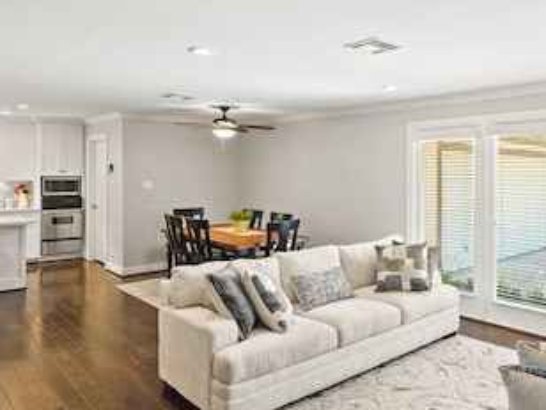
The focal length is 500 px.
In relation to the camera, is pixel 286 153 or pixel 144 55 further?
pixel 286 153

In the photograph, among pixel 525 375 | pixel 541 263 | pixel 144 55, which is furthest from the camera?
pixel 541 263

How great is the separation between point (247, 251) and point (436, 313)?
2861mm

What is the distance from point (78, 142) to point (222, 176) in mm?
2438

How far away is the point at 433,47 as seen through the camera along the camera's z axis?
3.04 m

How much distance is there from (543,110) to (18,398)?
466 cm

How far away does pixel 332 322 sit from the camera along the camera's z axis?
3.62 metres

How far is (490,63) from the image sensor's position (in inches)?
135

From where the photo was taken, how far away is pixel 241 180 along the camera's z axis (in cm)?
885

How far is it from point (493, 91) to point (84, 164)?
22.7 ft

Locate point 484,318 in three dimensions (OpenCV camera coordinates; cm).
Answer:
(218, 116, 492)

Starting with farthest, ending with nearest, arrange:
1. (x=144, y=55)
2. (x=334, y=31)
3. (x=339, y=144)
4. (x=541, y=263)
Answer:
(x=339, y=144) → (x=541, y=263) → (x=144, y=55) → (x=334, y=31)

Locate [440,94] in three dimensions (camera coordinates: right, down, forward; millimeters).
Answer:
(1774, -1162, 4980)

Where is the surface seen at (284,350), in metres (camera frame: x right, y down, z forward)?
(0.10, 0.90, 3.25)

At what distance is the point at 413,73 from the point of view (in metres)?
3.91

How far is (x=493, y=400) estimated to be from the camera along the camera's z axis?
3242 mm

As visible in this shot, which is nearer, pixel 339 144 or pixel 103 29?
pixel 103 29

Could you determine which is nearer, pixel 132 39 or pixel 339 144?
pixel 132 39

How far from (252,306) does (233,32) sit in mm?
1756

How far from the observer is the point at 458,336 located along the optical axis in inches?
177

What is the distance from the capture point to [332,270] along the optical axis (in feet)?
13.9

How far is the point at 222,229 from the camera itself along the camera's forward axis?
6.67 m

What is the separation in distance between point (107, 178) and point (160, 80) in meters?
3.99
